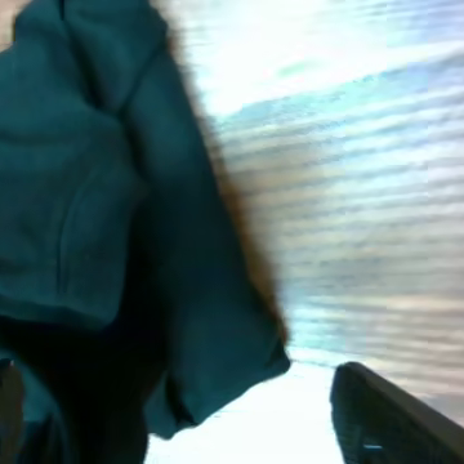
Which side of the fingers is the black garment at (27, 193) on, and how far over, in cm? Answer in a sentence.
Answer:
The left-right offset of the black garment at (27, 193) with respect to the end effector is 6.6 cm to the left.
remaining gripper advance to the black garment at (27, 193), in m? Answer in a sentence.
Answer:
Measured along the approach axis, the fingertips are short of the black garment at (27, 193) by 0.102 m.
